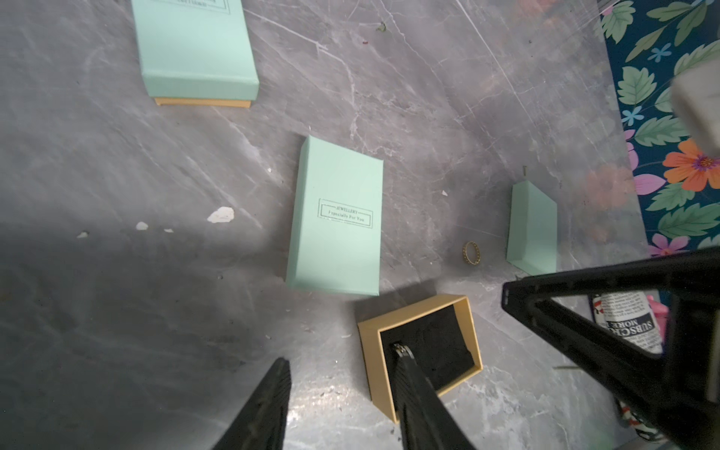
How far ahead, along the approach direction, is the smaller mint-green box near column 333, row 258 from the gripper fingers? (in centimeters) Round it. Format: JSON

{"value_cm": 5}

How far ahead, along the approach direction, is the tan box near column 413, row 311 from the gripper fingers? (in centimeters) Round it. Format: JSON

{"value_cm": 6}

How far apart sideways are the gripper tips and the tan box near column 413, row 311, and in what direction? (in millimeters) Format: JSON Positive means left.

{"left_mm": -43}

